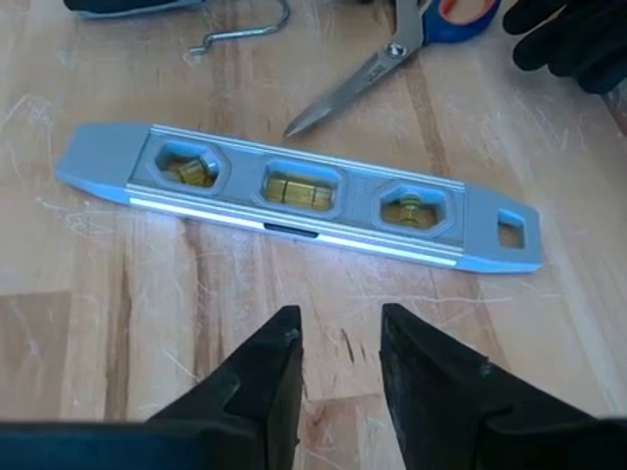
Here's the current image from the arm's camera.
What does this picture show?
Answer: It shows a gripper's view of a wooden work surface with a few hand tools lying on it.
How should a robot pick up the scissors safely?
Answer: By the handles, keeping clear of the blades.
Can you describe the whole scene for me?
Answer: A spirit level with three vials lies on a scratched wooden surface, with a pair of scissors just beyond it. A bent metal hook and part of a black glove-like item are near the far edge. The black jaws of a gripper reach in from the near edge.
